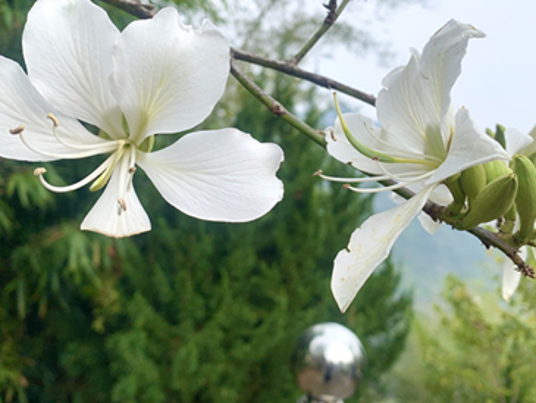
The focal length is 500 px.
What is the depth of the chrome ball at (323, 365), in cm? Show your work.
Opposite edges: (328, 321), (328, 396)
True size ≈ 12.1 cm
Size in the image = 396 - 321 = 75 px
Distance = focal length · true size / size in the image = 500 · 12.1 / 75 = 80.7 cm
